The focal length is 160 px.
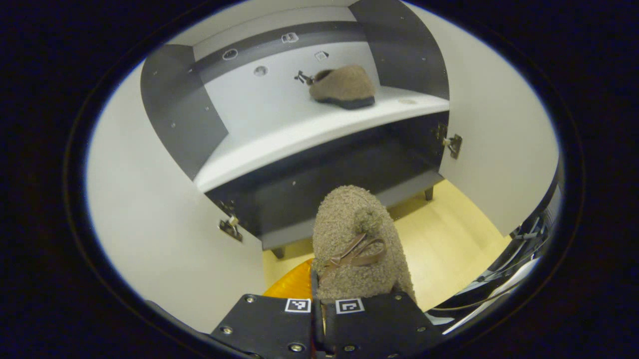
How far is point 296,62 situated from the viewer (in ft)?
0.904

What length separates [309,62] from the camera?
0.282 metres

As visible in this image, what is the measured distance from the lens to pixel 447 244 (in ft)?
0.755
